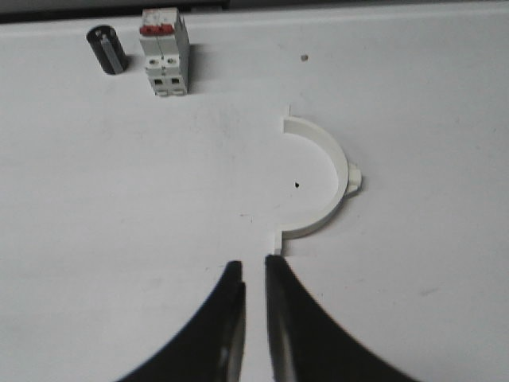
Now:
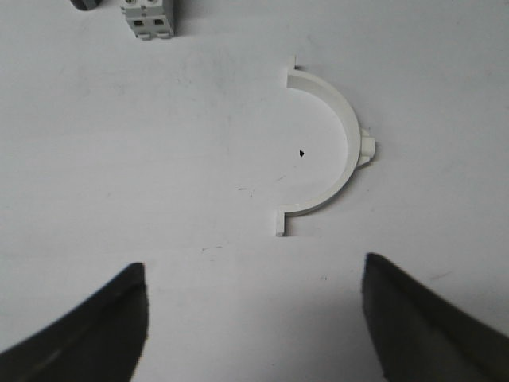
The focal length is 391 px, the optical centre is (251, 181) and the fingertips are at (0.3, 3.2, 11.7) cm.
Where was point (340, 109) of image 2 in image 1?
[330, 148]
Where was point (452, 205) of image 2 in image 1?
[434, 229]
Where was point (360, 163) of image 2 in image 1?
[348, 190]
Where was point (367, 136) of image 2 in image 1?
[354, 168]
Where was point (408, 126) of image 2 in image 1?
[390, 163]
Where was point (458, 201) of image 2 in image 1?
[439, 225]
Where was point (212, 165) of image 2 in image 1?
[217, 195]
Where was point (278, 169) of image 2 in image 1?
[276, 198]
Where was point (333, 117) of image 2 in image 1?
[324, 156]
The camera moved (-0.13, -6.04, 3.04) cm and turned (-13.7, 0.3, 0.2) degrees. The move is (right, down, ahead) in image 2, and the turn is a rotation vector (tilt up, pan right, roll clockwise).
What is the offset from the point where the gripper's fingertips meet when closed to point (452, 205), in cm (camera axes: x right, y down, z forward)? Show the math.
Match in image 1: (434, 229)
Lens distortion: small
With the camera's turn undone = (434, 229) rotated by (13.7, -0.3, -0.2) degrees = (431, 134)
Shift in y = 134 - 205 = -71 px
Pixels from centre = 134 - 181 = -47 px
Depth = (focal length · move down - pixels from centre · move ahead) / shift = (391 · (-6.04) - (-47) · 3.04) / (-71) = (-2361.64 - (-142.88)) / (-71) = -2218.76 / (-71) = 31.3 cm
Right of the camera ≈ 15.9 cm
Down from the camera ≈ 1.9 cm
From the fingertips = (right, down, depth) - fingertips = (15.9, 1.9, 31.3) - (0.3, 3.2, 11.7) = (15.6, -1.3, 19.6) cm
Would closing now pinch that exact spot? no
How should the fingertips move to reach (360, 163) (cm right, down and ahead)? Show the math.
Match in image 1: (348, 190)
Lens distortion: small
With the camera's turn undone = (348, 190) rotated by (13.7, -0.3, -0.2) degrees = (348, 95)
Shift in y = 95 - 163 = -68 px
Pixels from centre = 95 - 181 = -86 px
Depth = (focal length · move down - pixels from centre · move ahead) / shift = (391 · (-6.04) - (-86) · 3.04) / (-68) = (-2361.64 - (-261.44)) / (-68) = -2100.2 / (-68) = 30.9 cm
Right of the camera = (x - centre x) · depth / focal length = (360 - 251) · 30.9 / 391 = 8.6 cm
Down from the camera = (y - centre y) · depth / focal length = (163 - 181) · 30.9 / 391 = -1.4 cm
From the fingertips = (right, down, depth) - fingertips = (8.6, -1.4, 30.9) - (0.3, 3.2, 11.7) = (8.3, -4.6, 19.2) cm
Would closing now pinch that exact spot? no
